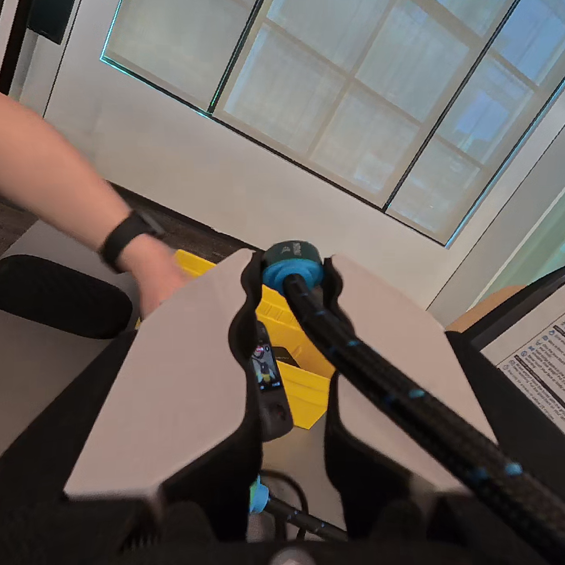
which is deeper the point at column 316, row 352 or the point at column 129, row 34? point at column 129, row 34
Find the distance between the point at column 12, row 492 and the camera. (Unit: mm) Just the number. 65
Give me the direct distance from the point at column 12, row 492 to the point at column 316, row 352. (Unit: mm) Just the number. 671
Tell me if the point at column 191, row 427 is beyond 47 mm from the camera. yes
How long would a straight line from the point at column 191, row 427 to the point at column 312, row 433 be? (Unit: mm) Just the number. 595
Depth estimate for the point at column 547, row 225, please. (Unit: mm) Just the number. 3440
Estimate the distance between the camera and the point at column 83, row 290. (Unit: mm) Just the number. 627
